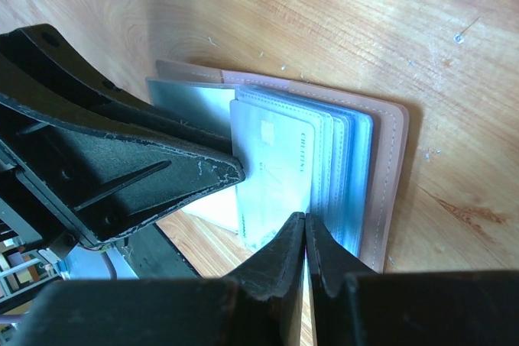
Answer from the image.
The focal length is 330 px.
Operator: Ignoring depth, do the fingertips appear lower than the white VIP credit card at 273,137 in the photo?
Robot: yes
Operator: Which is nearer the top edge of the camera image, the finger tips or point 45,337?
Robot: the finger tips
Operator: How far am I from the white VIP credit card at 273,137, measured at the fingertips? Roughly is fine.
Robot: 0.04 meters
